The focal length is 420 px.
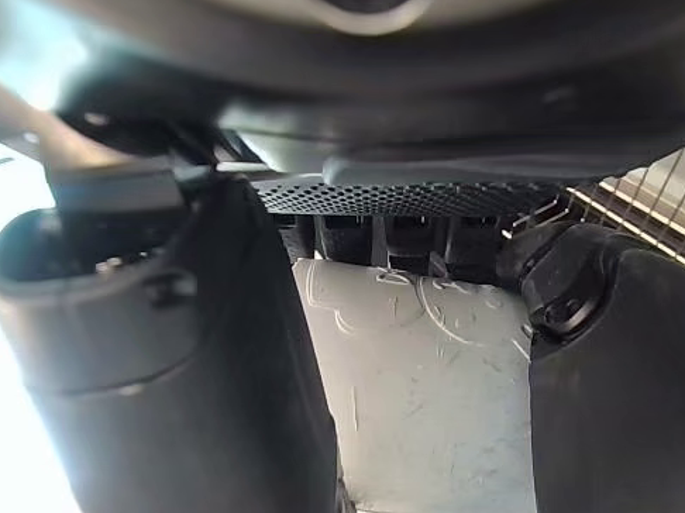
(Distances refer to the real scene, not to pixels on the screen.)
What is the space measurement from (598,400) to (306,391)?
58 millimetres

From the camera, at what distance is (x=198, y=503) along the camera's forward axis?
0.060 meters

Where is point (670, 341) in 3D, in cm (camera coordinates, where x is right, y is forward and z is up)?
(6.5, 7.8, -1.7)

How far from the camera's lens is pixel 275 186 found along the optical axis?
3.44 inches

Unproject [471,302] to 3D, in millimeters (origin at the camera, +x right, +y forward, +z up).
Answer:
(28, 88, -10)

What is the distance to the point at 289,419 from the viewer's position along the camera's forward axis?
66mm

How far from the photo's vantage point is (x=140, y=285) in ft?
0.165

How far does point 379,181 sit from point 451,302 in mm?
37

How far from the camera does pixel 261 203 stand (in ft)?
0.223

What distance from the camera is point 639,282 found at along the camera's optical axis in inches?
3.27

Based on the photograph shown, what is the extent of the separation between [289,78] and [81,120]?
0.026 meters

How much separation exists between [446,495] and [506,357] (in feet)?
0.094

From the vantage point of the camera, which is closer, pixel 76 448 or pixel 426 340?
pixel 76 448

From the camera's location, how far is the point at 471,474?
76 mm

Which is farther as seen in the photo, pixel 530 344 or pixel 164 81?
pixel 530 344

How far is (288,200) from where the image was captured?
0.090 m

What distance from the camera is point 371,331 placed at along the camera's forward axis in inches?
3.35

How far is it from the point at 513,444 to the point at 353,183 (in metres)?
0.058

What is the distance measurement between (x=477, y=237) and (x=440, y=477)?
5.8 cm

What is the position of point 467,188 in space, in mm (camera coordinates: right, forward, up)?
(24, 82, 13)

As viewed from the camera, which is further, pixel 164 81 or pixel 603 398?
pixel 603 398
